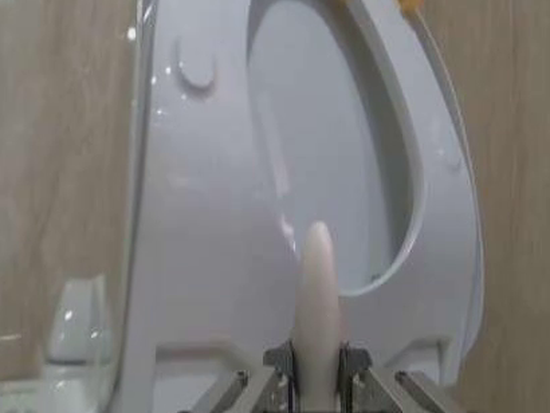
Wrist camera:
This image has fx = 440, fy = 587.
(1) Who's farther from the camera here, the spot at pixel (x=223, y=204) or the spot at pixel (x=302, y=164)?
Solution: the spot at pixel (x=302, y=164)
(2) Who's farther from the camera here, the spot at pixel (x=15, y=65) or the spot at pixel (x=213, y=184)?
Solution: the spot at pixel (x=15, y=65)
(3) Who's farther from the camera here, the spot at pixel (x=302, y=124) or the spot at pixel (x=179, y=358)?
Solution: the spot at pixel (x=302, y=124)
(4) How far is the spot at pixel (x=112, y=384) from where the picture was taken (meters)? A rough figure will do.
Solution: 0.31 m
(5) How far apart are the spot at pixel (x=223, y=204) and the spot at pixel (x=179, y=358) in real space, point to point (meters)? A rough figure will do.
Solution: 0.09 m
